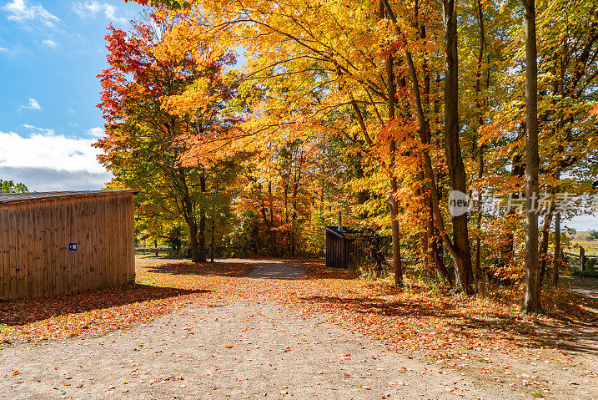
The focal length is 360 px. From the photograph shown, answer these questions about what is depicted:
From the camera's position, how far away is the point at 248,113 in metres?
22.3

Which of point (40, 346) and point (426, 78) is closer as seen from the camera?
point (40, 346)

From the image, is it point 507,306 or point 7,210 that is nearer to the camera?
point 507,306

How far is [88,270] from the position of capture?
497 inches

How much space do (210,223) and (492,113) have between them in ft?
59.4

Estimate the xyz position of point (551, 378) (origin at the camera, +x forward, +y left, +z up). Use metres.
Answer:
(4.91, -3.48, -2.46)

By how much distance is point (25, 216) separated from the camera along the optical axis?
1092 cm

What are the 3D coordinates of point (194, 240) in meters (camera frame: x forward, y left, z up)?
(22.86, 6.66, -2.56)

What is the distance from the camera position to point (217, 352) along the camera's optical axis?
579cm

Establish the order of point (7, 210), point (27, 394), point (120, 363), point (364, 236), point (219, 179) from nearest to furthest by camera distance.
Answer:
1. point (27, 394)
2. point (120, 363)
3. point (7, 210)
4. point (364, 236)
5. point (219, 179)

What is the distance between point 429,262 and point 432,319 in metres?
4.56

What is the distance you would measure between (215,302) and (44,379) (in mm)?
5738

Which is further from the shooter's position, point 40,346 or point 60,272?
point 60,272

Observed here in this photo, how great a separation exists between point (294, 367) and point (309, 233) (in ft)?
81.6

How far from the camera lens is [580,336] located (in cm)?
691

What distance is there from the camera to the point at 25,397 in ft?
13.5

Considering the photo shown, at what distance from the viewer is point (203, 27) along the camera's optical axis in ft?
31.4

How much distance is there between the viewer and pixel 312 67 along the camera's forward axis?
12.0 metres

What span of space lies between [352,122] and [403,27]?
3.91 metres

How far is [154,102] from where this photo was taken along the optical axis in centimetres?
1980

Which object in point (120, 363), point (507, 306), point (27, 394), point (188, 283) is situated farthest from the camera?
point (188, 283)

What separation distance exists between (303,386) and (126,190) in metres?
11.7

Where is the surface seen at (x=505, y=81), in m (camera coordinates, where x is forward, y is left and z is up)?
(11.60, -6.65, 3.82)
